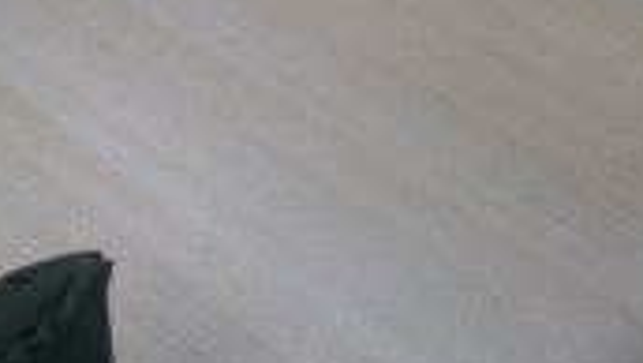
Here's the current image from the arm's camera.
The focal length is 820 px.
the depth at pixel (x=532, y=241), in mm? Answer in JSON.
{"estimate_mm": 119}

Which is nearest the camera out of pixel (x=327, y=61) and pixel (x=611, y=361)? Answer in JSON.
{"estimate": "pixel (x=611, y=361)"}

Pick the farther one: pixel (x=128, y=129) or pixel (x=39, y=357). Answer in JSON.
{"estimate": "pixel (x=128, y=129)"}

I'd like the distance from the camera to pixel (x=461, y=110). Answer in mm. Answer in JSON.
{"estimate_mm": 133}

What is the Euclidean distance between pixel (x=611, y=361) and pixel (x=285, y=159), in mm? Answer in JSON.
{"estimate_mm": 57}

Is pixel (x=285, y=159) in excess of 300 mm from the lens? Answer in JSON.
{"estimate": false}

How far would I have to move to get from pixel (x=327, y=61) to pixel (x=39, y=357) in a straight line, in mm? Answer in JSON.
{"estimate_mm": 81}

